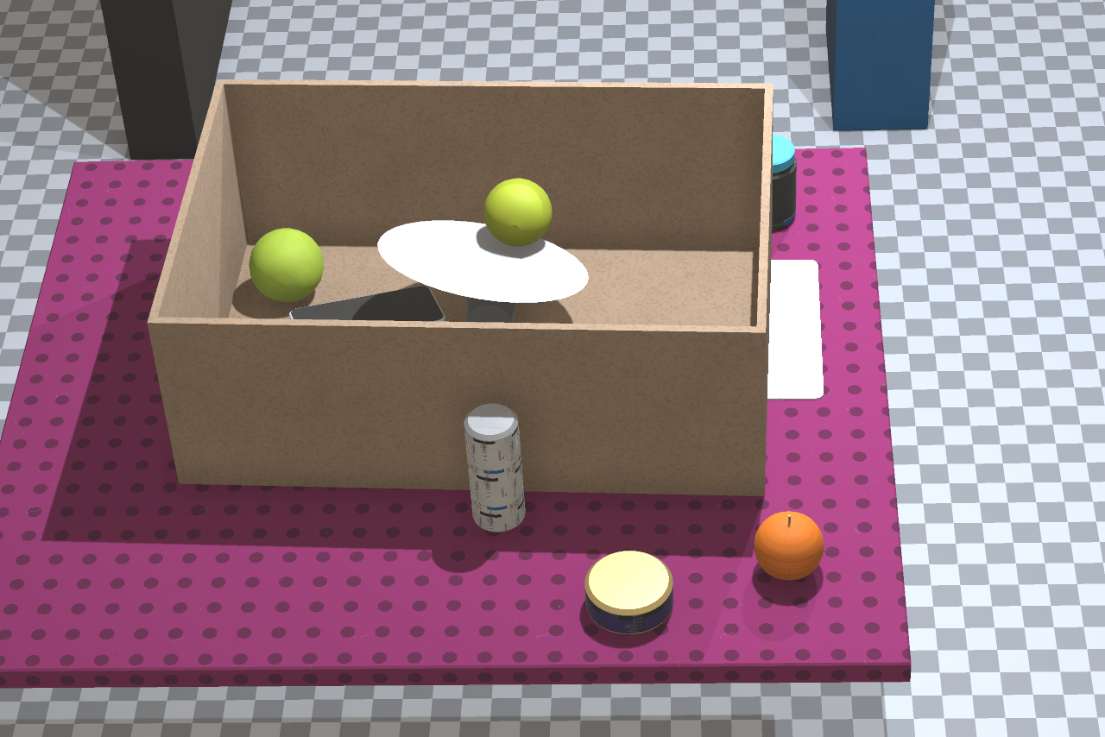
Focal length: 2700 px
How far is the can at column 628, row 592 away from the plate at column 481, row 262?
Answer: approx 1.5 ft
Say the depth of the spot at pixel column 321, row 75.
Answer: Looks like 14.4 ft.
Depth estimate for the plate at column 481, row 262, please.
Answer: I'd say 9.4 ft.
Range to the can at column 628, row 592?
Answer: The camera is 8.5 ft from the can at column 628, row 592.
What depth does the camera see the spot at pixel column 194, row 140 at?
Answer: The camera is 13.8 ft from the spot at pixel column 194, row 140.
